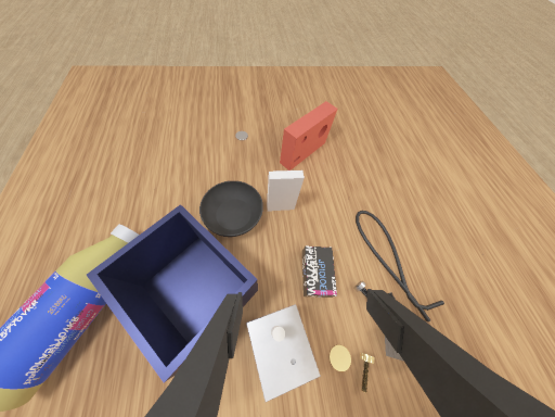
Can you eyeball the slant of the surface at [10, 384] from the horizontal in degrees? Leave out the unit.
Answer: 51
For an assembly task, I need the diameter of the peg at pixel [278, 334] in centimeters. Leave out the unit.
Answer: 1.0
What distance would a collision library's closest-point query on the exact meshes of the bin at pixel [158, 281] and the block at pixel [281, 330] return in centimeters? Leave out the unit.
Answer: 1.6
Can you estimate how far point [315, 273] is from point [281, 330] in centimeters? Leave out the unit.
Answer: 8.9
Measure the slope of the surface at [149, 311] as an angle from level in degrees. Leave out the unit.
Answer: 90
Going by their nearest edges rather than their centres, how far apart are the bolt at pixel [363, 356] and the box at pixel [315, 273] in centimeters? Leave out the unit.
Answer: 6.0
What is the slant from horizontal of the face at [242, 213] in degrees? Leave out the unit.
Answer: 0
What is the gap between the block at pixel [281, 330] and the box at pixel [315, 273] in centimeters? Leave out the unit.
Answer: 2.0
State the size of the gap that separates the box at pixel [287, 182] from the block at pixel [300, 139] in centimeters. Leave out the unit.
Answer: 6.1
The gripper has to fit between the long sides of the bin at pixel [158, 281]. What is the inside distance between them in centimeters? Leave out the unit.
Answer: 8.1
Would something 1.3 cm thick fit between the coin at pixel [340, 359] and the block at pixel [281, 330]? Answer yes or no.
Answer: yes
